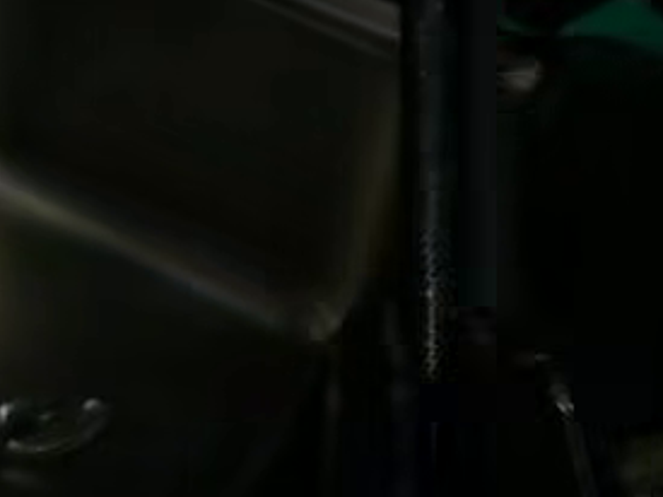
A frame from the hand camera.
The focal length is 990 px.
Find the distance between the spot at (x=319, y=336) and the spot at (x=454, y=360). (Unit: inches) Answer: 19.5 inches
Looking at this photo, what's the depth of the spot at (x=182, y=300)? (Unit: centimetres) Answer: 58.8 centimetres
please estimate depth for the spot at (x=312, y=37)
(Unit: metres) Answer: 0.517 metres
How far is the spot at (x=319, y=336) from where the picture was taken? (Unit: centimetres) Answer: 58.2 centimetres
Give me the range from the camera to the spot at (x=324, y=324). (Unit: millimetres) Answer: 581 millimetres
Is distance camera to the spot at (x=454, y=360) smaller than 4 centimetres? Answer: No
